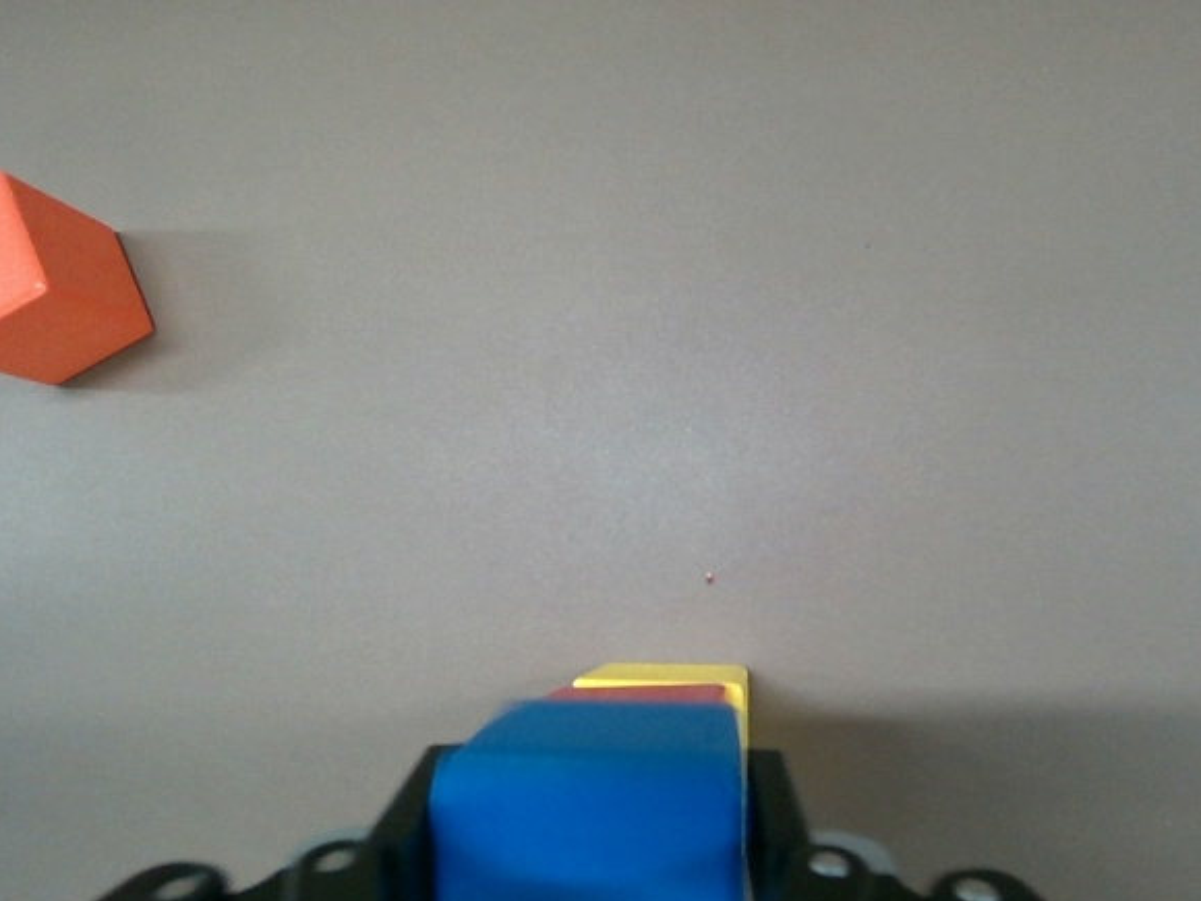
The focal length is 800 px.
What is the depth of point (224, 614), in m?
0.300
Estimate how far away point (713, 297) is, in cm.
28.6
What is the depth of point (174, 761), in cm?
29.7
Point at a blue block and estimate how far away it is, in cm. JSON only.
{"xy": [587, 817], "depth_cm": 12.9}
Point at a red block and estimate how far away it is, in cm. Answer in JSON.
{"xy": [71, 309], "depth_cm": 27.7}
